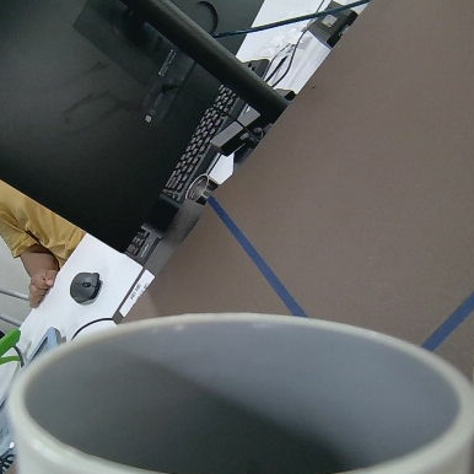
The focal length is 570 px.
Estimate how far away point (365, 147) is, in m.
0.54
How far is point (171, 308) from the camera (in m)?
0.69
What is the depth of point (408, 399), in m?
0.12
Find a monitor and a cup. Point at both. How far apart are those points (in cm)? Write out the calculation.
Monitor: pixel (62, 92), depth ~ 72.3 cm
Cup: pixel (236, 446), depth ~ 14.7 cm
Gap in the image plane ~ 33.0 cm
Depth gap = 72.3 - 14.7 = 57.6 cm
Total distance = sqrt(gap in the image plane**2 + depth gap**2) = sqrt(33.0**2 + 57.6**2) = 66.4 cm
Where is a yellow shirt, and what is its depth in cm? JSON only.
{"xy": [19, 217], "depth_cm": 171.1}
